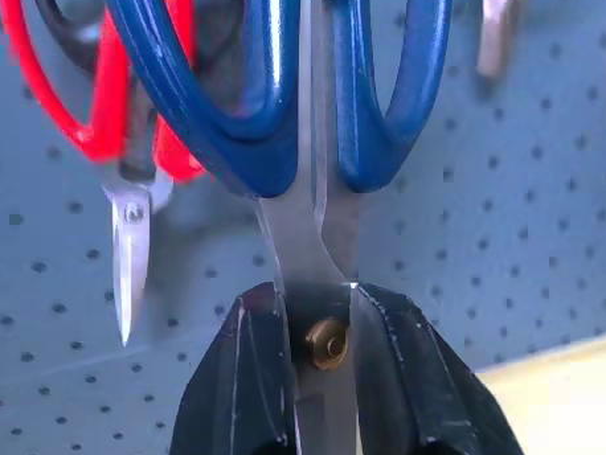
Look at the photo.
The camera is separated from the spot at (498, 290) by 0.299m.
The camera is separated from the spot at (555, 124) by 0.251m.
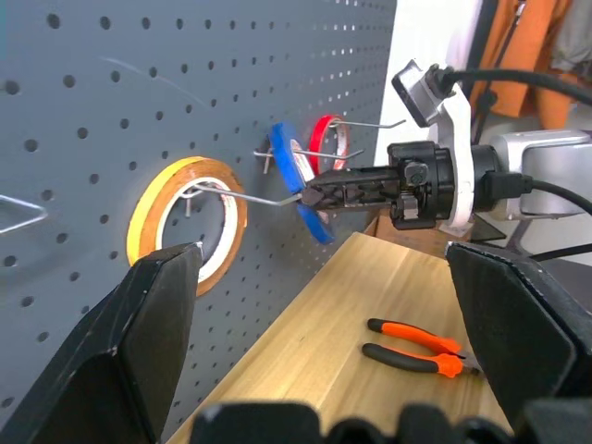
The camera is separated from the spot at (273, 91) by 0.300m.
The camera is separated from the spot at (375, 273) by 0.499m.
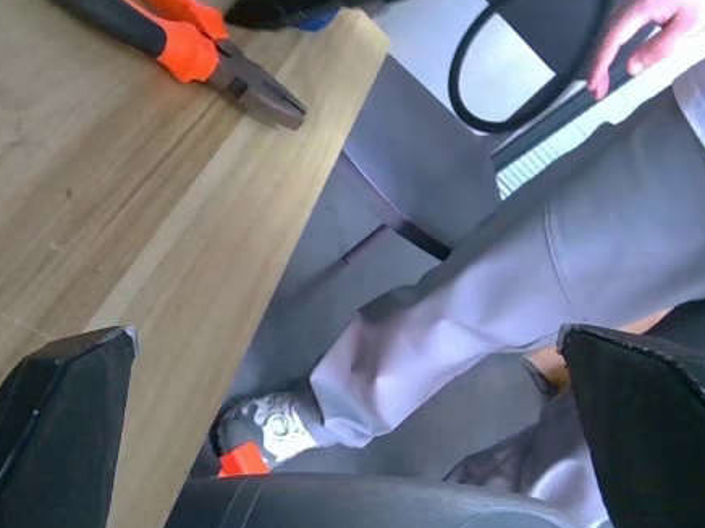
The camera is separated from the spot at (416, 383) by 0.827m.
The camera is separated from the spot at (303, 173) by 0.323m.
